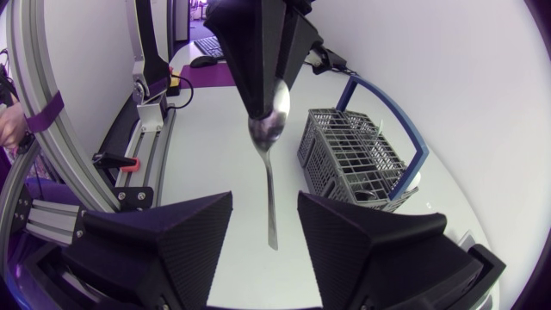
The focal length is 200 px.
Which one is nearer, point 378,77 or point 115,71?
point 378,77

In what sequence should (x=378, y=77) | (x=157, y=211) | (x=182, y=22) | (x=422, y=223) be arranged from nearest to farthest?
(x=422, y=223), (x=157, y=211), (x=378, y=77), (x=182, y=22)

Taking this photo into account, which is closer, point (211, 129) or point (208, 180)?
point (208, 180)

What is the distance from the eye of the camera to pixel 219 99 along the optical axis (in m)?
0.587

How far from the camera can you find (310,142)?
1.212 feet

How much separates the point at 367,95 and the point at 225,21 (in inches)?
33.87

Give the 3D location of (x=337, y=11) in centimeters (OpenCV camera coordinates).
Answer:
(46.9, -89.1, 102.4)

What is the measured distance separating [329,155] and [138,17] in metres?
0.435

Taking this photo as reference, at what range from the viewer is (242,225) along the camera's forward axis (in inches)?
12.06

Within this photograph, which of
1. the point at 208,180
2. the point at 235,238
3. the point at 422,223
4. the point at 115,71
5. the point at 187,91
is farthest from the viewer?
the point at 115,71

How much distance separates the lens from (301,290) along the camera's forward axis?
231mm

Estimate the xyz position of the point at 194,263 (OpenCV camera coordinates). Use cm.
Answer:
(-3.1, 5.0, 6.8)

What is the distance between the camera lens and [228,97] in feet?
1.973

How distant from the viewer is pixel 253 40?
0.105 m

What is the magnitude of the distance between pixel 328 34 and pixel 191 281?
4.887 feet

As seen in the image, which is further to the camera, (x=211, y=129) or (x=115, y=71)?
(x=115, y=71)

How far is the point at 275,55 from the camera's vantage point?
96mm

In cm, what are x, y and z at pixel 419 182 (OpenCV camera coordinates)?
(43.4, 10.6, 42.8)

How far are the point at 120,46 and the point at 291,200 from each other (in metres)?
2.286

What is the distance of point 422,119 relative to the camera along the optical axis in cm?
61.5

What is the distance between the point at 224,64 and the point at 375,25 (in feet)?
2.615

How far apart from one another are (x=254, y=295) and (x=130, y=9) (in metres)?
0.542

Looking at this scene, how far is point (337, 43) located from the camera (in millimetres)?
1110
